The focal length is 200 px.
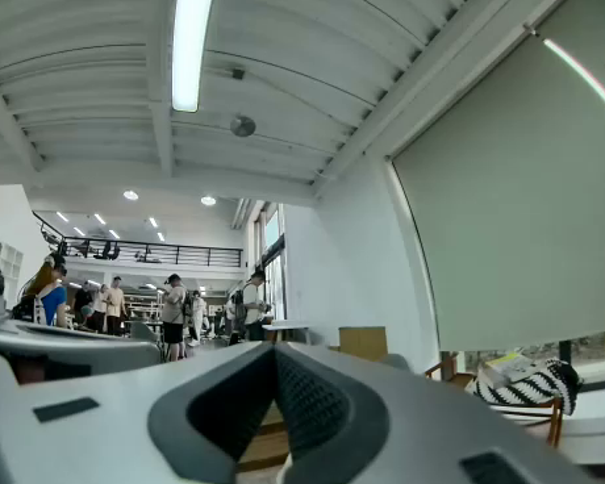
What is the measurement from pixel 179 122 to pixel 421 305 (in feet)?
8.747

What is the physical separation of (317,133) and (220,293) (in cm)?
435.6

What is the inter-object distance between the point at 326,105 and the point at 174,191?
195.0 cm

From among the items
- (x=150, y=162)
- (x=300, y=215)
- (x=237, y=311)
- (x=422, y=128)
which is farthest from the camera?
(x=300, y=215)

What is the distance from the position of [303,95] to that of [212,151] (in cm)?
115.3

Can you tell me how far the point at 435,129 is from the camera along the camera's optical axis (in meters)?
1.491

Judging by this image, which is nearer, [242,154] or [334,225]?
[242,154]

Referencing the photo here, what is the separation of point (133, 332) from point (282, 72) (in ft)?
11.769

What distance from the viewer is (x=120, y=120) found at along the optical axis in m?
1.269

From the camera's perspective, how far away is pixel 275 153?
2.188 m

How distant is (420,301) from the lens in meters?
1.418

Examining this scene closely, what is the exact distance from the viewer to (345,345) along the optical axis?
2001 mm

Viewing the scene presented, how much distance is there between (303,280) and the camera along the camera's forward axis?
3.108m

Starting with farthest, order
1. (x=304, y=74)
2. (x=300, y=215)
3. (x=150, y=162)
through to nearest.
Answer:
(x=300, y=215) > (x=150, y=162) > (x=304, y=74)

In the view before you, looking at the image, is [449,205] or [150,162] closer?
[449,205]

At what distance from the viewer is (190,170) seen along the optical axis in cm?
208.2

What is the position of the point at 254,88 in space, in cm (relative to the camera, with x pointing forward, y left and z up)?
(140.3, 36.8, 130.1)

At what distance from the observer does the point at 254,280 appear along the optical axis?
9.272ft

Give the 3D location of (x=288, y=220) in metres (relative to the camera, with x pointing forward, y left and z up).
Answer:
(3.798, 0.261, 0.420)

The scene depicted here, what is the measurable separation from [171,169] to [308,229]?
2.076 metres

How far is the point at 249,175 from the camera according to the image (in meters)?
2.432

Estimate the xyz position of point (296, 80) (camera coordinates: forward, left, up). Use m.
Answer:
(1.401, 0.013, 1.344)
